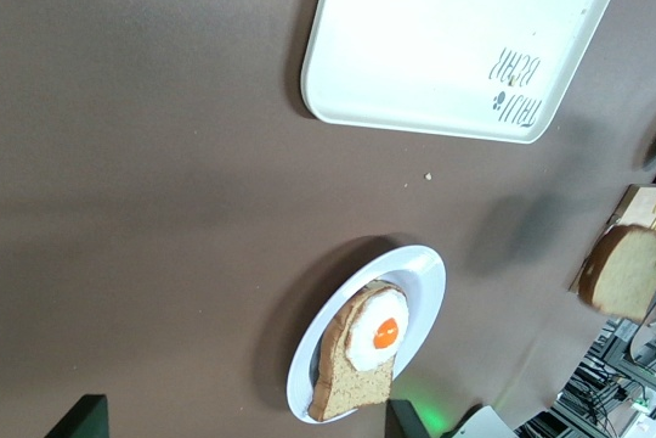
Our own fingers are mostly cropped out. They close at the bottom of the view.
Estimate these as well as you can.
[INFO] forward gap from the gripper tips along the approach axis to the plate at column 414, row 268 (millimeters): 313
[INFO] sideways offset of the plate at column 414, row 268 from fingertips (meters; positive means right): 0.149
